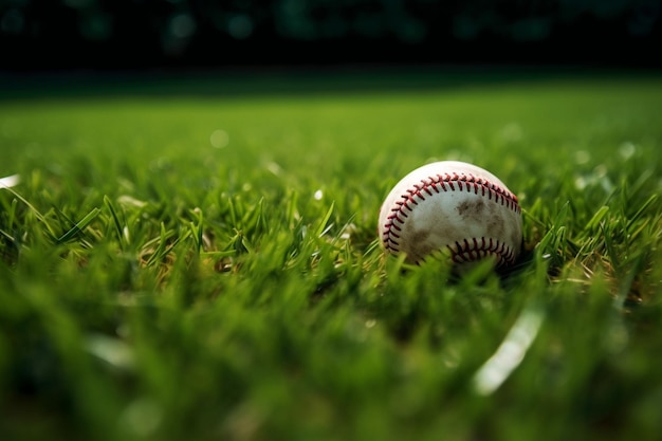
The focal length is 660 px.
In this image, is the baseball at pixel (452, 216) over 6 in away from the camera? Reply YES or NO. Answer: YES
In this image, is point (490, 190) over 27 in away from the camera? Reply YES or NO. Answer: NO
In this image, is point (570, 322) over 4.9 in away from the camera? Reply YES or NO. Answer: YES
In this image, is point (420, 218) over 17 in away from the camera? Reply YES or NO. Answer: NO
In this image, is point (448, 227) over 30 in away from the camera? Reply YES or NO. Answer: NO
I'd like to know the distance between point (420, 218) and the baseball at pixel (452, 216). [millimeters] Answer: approx 16 mm
